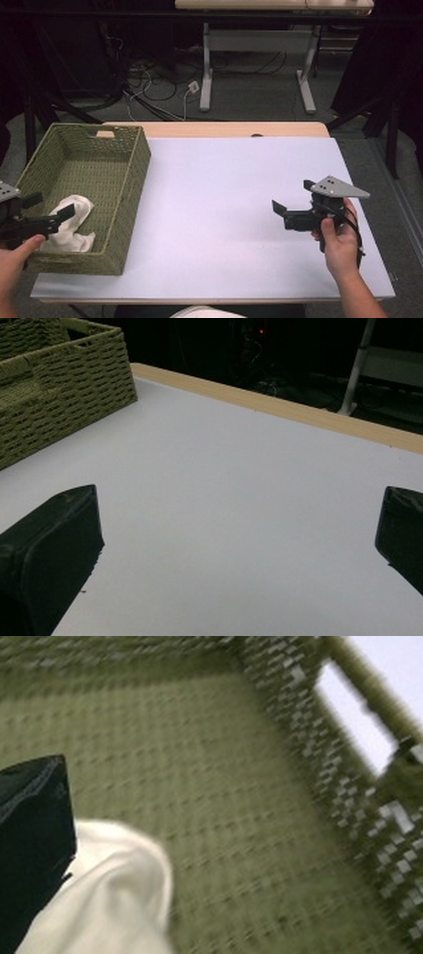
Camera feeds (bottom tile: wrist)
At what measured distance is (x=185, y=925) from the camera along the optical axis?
24.5 centimetres

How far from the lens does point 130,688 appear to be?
363 mm

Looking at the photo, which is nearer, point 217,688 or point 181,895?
point 181,895

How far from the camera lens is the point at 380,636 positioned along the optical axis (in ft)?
1.50

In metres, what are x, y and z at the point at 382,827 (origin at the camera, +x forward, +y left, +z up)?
(0.233, -0.095, -0.018)

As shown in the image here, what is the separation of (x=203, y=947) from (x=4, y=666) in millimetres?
280

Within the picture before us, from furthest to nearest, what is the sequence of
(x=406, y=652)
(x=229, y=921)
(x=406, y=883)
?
(x=406, y=652) > (x=229, y=921) > (x=406, y=883)

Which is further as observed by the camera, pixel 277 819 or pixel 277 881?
pixel 277 819

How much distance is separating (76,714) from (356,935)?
25.3 centimetres

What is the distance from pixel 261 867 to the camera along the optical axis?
0.27 meters

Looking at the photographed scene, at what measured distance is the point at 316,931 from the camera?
24.8 centimetres

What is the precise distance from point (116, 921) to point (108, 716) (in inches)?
7.79

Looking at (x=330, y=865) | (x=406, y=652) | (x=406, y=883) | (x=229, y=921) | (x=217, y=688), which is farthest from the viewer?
(x=406, y=652)

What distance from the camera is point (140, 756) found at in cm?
31.8

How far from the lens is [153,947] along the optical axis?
6.96 inches

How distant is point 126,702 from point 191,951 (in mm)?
204

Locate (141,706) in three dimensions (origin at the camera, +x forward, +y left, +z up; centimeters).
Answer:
(35.1, 5.5, 7.2)

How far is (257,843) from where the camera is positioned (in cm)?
28.0

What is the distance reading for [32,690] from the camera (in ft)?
1.16

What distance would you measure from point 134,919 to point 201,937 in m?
0.07

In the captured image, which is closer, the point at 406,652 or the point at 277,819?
the point at 277,819

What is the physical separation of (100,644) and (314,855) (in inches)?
9.89

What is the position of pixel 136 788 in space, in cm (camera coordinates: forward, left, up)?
(30.0, 5.0, 0.5)
